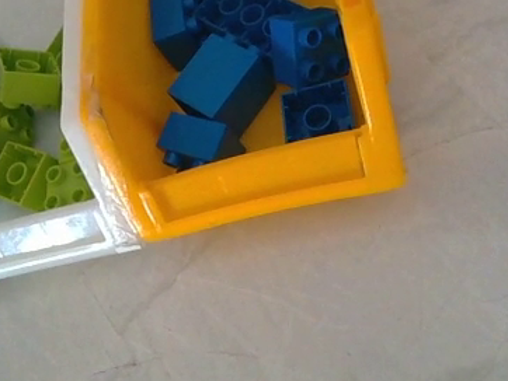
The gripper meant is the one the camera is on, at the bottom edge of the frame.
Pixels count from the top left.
Q1. Where does the legos at 218,76 sit, left or right, with respect to the gripper?
A1. Left!

Q2. Hey, is the containers at 260,186 within 10 cm of your fingertips right now? Return a boolean.
A2. false

Q3. How much more must the gripper move forward for its fingers to be level with the legos at 218,76? Give it in centimetres.
A3. 18.8 cm in the pointing direction.

